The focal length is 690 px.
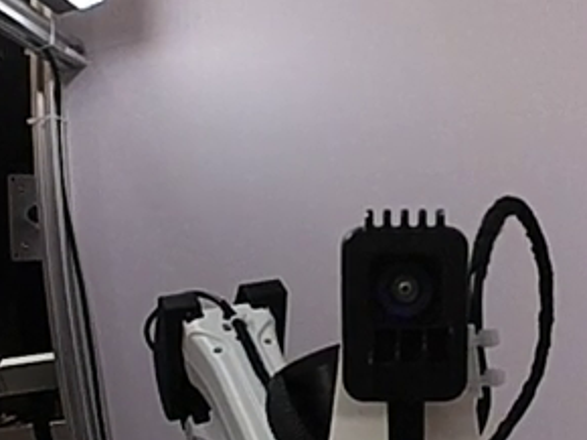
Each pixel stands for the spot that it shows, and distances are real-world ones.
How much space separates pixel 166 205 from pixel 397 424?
0.565 meters

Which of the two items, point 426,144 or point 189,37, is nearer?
point 426,144

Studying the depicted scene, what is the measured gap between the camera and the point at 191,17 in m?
0.744

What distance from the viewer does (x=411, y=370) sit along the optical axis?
0.598 ft

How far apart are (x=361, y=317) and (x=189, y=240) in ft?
1.796

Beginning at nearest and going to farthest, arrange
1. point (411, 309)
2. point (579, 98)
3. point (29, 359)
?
1. point (411, 309)
2. point (579, 98)
3. point (29, 359)

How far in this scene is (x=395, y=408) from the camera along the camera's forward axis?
192mm

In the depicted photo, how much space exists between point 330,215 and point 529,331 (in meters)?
0.229

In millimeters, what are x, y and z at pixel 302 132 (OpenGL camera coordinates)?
(9, 89, -707)

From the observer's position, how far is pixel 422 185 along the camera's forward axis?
2.230 feet

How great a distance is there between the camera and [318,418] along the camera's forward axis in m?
0.262

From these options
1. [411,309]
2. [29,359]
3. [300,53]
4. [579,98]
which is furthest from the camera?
[29,359]

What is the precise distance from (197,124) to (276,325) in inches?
12.54

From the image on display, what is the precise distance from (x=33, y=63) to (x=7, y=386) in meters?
0.410

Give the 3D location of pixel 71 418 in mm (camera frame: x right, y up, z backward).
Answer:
(-242, -206, -696)

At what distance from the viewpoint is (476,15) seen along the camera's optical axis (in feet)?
2.247

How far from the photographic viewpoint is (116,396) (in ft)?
2.353

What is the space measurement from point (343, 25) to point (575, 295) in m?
0.367

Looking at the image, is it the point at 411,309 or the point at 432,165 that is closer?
the point at 411,309

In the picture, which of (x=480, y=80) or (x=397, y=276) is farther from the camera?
(x=480, y=80)

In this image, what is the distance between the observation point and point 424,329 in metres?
0.183

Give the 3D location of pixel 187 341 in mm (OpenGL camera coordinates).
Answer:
(-72, -80, -454)

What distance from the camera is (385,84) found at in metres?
0.696
